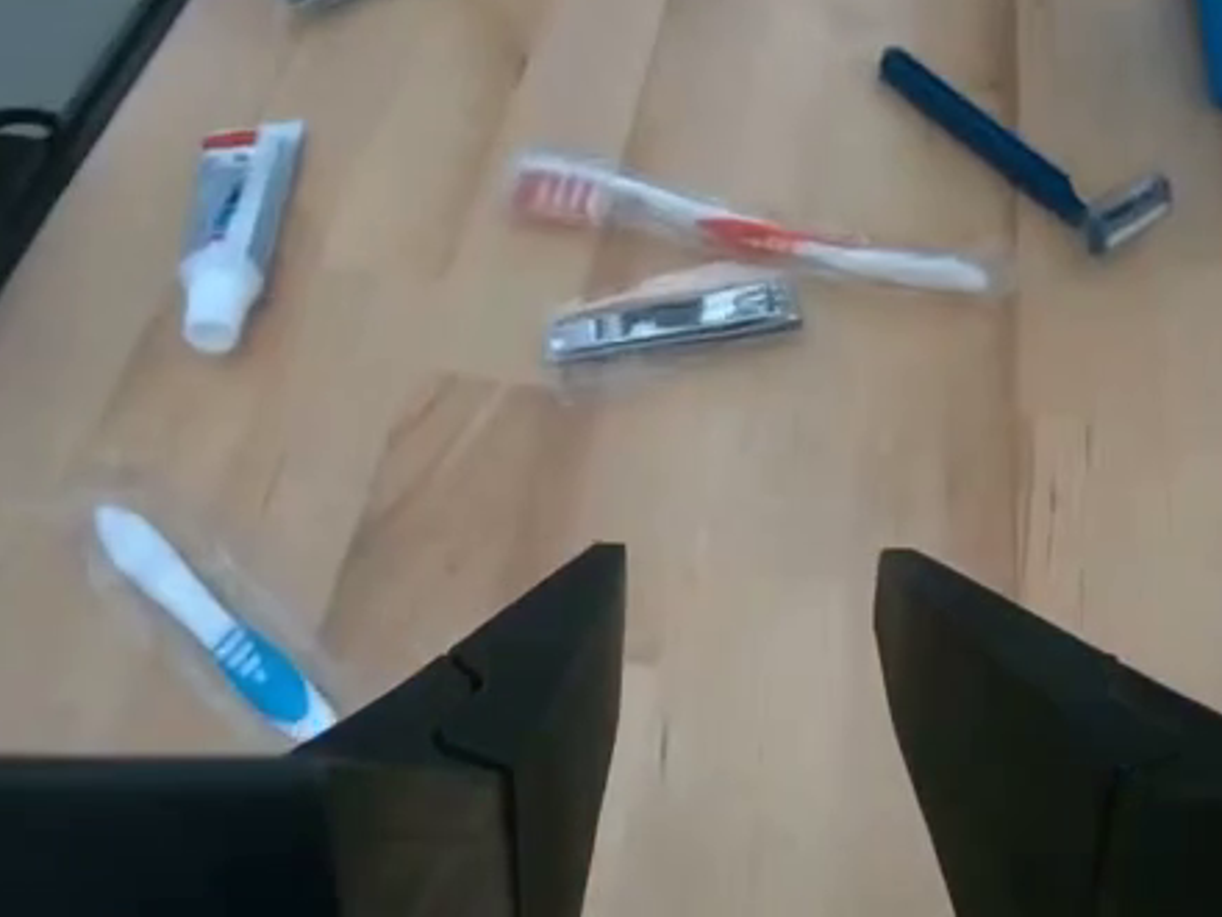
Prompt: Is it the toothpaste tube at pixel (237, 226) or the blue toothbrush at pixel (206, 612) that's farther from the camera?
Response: The toothpaste tube is the farther one.

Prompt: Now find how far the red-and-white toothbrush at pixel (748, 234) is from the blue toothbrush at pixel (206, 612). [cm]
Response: Around 19 cm, point to point.

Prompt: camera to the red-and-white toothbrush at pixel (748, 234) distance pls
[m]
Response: About 0.30 m.

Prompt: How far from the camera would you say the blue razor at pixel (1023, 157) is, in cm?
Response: That's 30 cm.

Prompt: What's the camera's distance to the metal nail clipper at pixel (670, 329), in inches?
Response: The camera is 11 in from the metal nail clipper at pixel (670, 329).

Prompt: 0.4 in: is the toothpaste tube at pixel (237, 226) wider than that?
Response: Yep.

